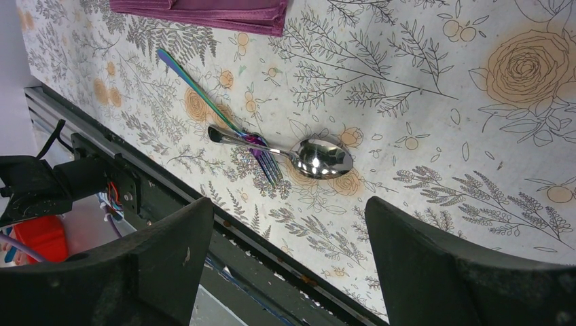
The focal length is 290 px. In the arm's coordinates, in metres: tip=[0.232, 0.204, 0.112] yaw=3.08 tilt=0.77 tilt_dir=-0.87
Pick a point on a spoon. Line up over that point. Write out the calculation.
Spoon: at (318, 159)
Going straight down, the gripper lands at: (366, 150)
Error right in the picture ≈ -0.038 m
Error up in the picture ≈ -0.012 m
Picture right, in the arm's axes = (cos(yaw), sin(yaw)) = (cos(3.08), sin(3.08)) = (-0.998, 0.062)
Picture up, in the arm's axes = (-sin(yaw), cos(yaw)) = (-0.062, -0.998)
Move = error right × picture right + error up × picture up = -0.038 × (-0.998, 0.062) + (-0.012) × (-0.062, -0.998) = (0.039, 0.010) m
Goal = tip + move = (0.232, 0.204) + (0.039, 0.010) = (0.271, 0.214) m
Distance to move = √(0.039² + 0.010²) = 0.040 m
Lined up to begin with (within 0.02 m)? 0.040 ≥ 0.02, so no
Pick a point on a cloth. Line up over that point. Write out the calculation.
Cloth: at (253, 16)
Going straight down, the gripper lands at: (366, 150)
Error right in the picture ≈ -0.107 m
Error up in the picture ≈ 0.104 m
Picture right, in the arm's axes = (cos(yaw), sin(yaw)) = (cos(3.08), sin(3.08)) = (-0.998, 0.062)
Picture up, in the arm's axes = (-sin(yaw), cos(yaw)) = (-0.062, -0.998)
Move = error right × picture right + error up × picture up = -0.107 × (-0.998, 0.062) + 0.104 × (-0.062, -0.998) = (0.100, -0.110) m
Goal = tip + move = (0.232, 0.204) + (0.100, -0.110) = (0.332, 0.094) m
Distance to move = √(0.100² + (-0.110)²) = 0.149 m
Lined up to begin with (within 0.02 m)? 0.149 ≥ 0.02, so no
